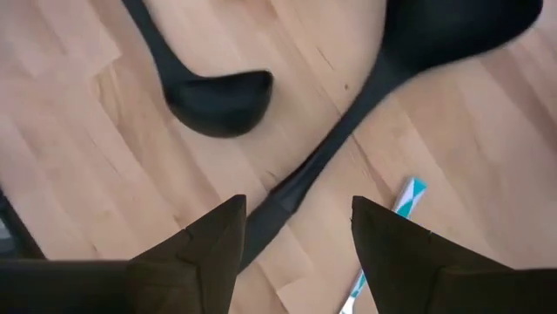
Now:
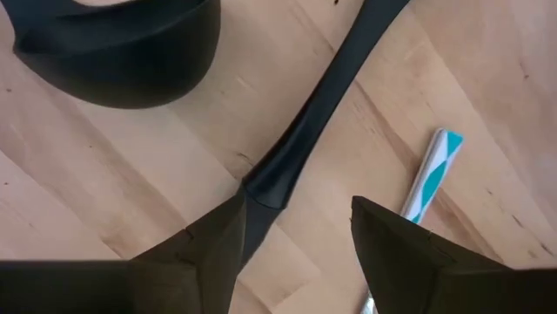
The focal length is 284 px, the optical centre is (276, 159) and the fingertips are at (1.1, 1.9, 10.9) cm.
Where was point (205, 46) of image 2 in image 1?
[262, 111]
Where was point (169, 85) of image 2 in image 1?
[236, 128]
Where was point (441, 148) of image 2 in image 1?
[409, 191]
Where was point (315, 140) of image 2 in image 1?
[320, 170]
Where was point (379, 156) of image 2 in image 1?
[366, 190]
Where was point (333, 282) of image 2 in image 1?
[325, 277]
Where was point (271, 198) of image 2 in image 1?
[286, 203]
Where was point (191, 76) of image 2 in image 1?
[249, 125]
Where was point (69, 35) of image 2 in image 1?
[186, 91]
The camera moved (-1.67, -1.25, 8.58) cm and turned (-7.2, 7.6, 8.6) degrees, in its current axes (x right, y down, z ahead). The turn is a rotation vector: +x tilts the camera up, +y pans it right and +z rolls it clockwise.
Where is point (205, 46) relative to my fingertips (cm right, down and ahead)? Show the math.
Same point in image 1: (262, 111)
Lens distortion: small
Corrected for the turn = (262, 111) rotated by (7.2, -7.6, -8.6) degrees = (213, 78)
Disparity in y = 78 − 46 = 32 px
Pixels from centre = 78 − 159 = -81 px
Depth = (focal length × move down − pixels from centre × move ahead) / disparity = (284 × (-1.25) − (-81) × 8.58) / 32 = (-355 − (-694.98)) / 32 = 339.98 / 32 = 10.6 cm
Right of the camera = (x − centre x) × depth / focal length = (205 − 276) × 10.6 / 284 = -2.6 cm
Down from the camera = (y − centre y) × depth / focal length = (46 − 159) × 10.6 / 284 = -4.2 cm
From the fingertips = (right, down, depth) − fingertips = (-2.6, -4.2, 10.6) − (1.1, 1.9, 10.9) = (-3.7, -6.1, -0.3) cm
Between the fingers? no
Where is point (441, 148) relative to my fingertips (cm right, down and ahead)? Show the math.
Same point in image 1: (409, 191)
Lens distortion: small
Corrected for the turn = (409, 191) rotated by (7.2, -7.6, -8.6) degrees = (366, 138)
Disparity in x = 366 − 441 = -75 px
Pixels from centre = 366 − 276 = 90 px
Depth = (focal length × move right − pixels from centre × move ahead) / disparity = (284 × (-1.67) − 90 × 8.58) / (-75) = (-474.28 − 772.2) / (-75) = -1246.48 / (-75) = 16.6 cm
Right of the camera = (x − centre x) × depth / focal length = (441 − 276) × 16.6 / 284 = 9.6 cm
Down from the camera = (y − centre y) × depth / focal length = (148 − 159) × 16.6 / 284 = -0.6 cm
From the fingertips = (right, down, depth) − fingertips = (9.6, -0.6, 16.6) − (1.1, 1.9, 10.9) = (8.5, -2.5, 5.7) cm
Between the fingers? no
